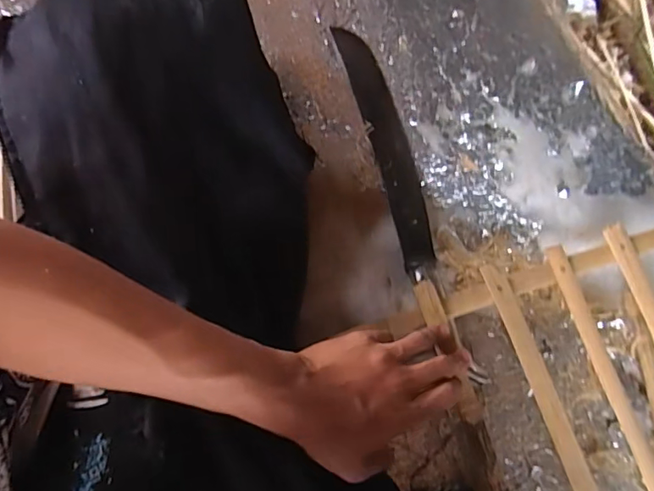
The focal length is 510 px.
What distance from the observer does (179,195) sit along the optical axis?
0.402 metres

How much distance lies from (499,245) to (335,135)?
20.8 centimetres

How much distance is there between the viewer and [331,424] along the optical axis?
14.53 inches

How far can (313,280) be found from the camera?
20.48 inches

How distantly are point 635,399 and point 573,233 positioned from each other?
170 millimetres

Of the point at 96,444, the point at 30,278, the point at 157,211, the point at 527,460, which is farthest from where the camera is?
the point at 527,460

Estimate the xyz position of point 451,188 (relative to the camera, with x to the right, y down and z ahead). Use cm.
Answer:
(13.1, -6.0, 53.2)

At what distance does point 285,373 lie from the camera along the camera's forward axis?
0.362 m

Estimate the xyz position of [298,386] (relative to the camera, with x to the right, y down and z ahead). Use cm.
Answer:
(-2.0, 10.1, 36.2)

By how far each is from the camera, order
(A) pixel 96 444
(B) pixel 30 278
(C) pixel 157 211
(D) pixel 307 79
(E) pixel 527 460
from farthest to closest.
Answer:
(D) pixel 307 79 → (E) pixel 527 460 → (C) pixel 157 211 → (A) pixel 96 444 → (B) pixel 30 278

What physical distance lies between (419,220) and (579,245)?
0.539 ft

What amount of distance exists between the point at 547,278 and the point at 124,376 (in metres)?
0.383

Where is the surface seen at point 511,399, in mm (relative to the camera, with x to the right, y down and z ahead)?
(177, 148, 486)

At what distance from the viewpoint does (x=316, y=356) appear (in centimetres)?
39.2

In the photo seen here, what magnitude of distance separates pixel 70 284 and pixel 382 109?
0.372 metres

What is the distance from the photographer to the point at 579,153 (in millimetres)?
533

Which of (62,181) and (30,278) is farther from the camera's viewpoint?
(62,181)

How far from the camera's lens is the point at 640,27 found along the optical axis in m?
1.269

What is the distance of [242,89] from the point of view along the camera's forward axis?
434mm

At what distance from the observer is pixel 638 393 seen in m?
0.488

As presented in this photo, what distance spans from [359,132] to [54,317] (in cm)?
36.0

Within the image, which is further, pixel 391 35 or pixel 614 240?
pixel 391 35

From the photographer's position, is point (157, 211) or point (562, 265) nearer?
point (157, 211)
